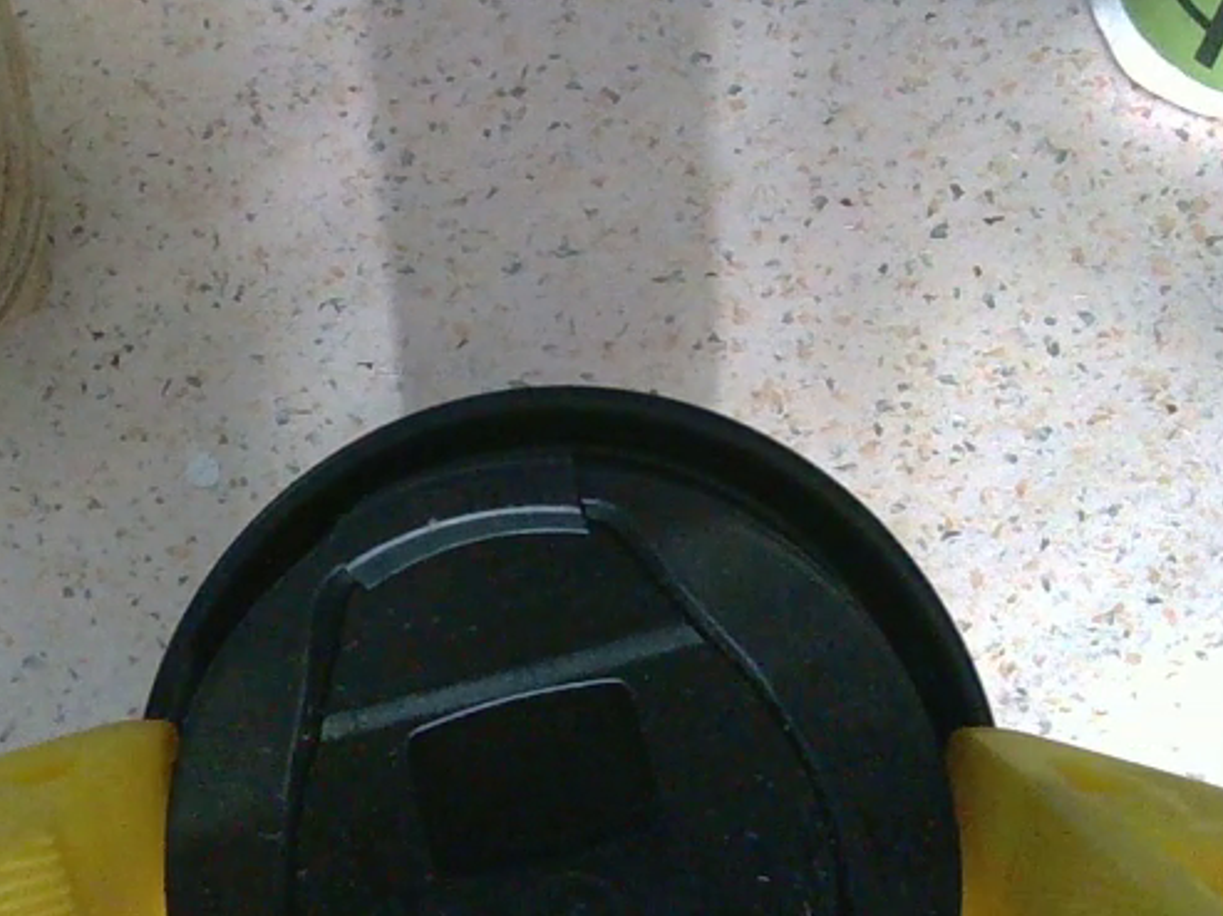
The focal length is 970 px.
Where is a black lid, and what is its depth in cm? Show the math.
Position in the image: (564, 698)
Edges: (152, 704), (983, 704)
Size in pixels = 983 - 152 = 831 px
Actual size ≈ 8.1 cm
Distance from the camera = focal length * actual size / size in pixels = 970 * 8.1 / 831 = 9.5 cm
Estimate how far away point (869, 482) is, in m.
0.205
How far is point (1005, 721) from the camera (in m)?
0.198
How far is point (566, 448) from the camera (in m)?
0.094
